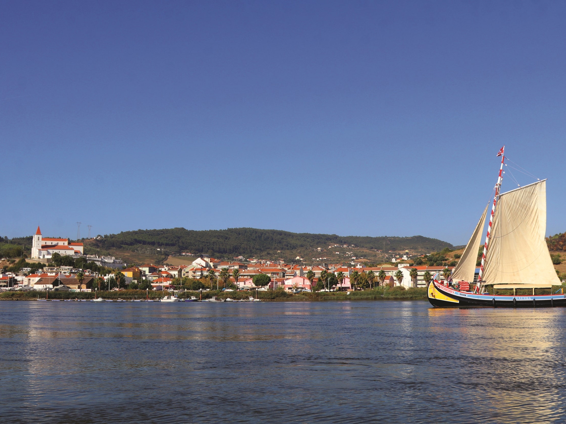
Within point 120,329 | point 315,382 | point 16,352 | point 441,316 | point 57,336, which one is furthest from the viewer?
point 441,316

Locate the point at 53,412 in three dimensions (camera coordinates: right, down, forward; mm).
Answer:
(-6818, 5969, 18242)

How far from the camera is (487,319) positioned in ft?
200

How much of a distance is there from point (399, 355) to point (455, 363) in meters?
3.52

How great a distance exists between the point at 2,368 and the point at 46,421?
1122 centimetres

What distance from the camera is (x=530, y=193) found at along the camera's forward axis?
78.9m

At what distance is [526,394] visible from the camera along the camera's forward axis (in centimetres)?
2083

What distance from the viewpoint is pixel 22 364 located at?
1109 inches

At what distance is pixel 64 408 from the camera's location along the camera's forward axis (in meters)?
18.8

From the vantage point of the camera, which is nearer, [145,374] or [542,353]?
[145,374]

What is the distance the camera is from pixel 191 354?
32.3 metres

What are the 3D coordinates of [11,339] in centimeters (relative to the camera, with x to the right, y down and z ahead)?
(-1813, 853, 4108)

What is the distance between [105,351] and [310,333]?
16879 mm

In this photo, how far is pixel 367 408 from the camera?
1871 cm

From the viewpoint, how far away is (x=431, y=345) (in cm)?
3635

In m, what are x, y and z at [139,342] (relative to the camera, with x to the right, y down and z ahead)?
(-9.03, 8.28, 38.70)

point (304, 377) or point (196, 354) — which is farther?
point (196, 354)

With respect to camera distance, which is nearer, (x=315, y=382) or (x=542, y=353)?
(x=315, y=382)

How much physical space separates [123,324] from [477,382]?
40.7m

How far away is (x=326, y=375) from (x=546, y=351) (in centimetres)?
1534

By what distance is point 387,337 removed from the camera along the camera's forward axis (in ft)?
137

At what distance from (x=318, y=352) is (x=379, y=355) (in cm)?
328

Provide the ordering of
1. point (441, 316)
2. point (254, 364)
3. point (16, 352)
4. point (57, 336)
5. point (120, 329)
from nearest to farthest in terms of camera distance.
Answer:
point (254, 364), point (16, 352), point (57, 336), point (120, 329), point (441, 316)
